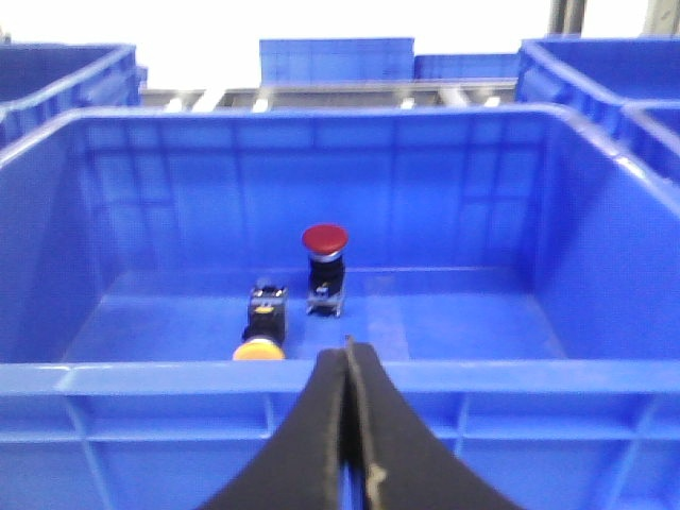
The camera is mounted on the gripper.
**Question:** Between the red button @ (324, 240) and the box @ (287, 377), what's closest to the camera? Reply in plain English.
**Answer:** Measured from the camera, the closer of the red button @ (324, 240) and the box @ (287, 377) is the box.

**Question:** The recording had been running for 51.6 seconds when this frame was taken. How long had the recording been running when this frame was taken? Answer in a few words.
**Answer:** 51.6 seconds

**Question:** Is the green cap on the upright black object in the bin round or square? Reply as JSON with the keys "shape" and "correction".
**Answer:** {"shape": "round", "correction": "The cap is red, not green."}

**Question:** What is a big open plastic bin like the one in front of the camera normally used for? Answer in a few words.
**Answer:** Storing or carrying items

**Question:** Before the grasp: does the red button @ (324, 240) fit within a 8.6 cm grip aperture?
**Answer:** Yes.

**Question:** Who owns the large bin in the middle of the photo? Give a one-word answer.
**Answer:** Unknown

